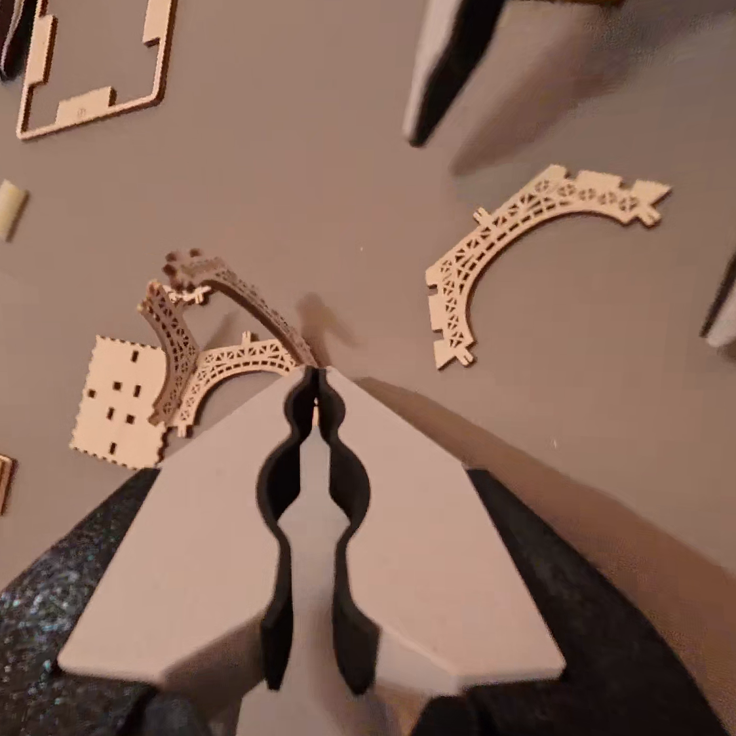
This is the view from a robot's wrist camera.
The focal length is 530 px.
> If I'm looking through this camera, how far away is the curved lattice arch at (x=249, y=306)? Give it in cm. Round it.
15 centimetres.
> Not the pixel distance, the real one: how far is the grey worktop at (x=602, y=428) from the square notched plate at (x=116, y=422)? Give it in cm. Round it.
16 centimetres.
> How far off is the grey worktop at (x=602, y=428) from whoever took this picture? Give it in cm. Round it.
14 centimetres.
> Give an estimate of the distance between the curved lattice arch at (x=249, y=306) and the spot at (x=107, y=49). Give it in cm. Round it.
18 centimetres.
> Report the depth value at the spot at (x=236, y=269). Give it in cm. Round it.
19 centimetres.
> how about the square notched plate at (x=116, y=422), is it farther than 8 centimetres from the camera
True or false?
True.
